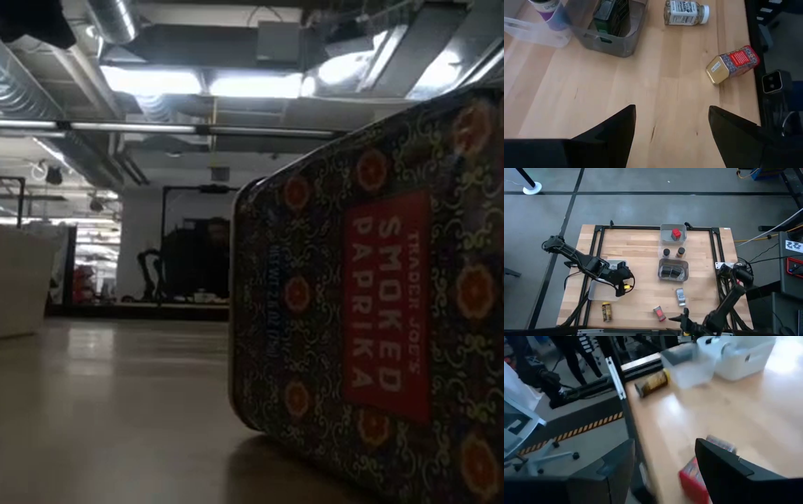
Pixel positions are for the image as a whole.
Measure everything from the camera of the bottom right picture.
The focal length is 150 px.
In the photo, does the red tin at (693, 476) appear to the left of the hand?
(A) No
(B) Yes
(A) No
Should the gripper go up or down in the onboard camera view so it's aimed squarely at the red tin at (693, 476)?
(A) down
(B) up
(A) down
